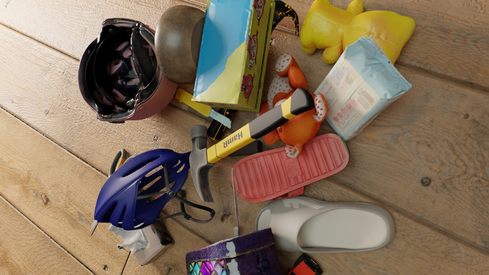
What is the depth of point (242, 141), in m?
0.617
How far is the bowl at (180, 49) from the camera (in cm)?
73.3
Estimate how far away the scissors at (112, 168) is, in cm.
87.0
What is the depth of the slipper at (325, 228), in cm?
65.0
